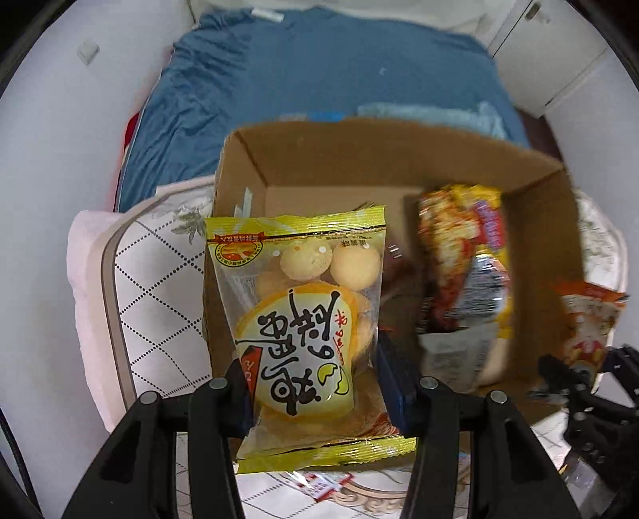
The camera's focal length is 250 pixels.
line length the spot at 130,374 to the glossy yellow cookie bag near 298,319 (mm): 269
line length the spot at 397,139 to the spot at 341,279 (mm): 137
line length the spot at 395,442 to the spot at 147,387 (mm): 276
